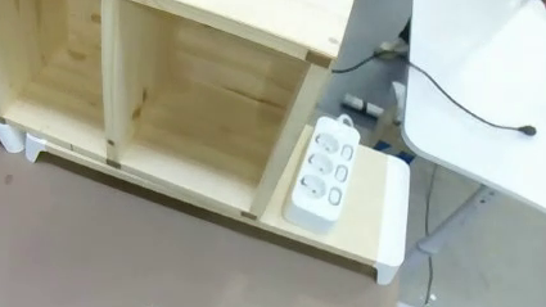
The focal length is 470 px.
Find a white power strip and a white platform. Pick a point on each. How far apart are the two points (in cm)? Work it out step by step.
White power strip: pixel (326, 176), depth ≈ 63.7 cm
White platform: pixel (391, 208), depth ≈ 68.3 cm
Gap in the image plane ≈ 11.2 cm
Depth gap = 68.3 - 63.7 = 4.6 cm
Total distance = √(gap in the image plane² + depth gap²) = √(11.2² + 4.6²) = 12.1 cm
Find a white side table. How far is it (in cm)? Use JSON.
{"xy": [533, 172], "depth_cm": 94.9}
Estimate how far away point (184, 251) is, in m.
0.610
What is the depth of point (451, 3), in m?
1.302
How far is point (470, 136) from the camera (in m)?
0.954
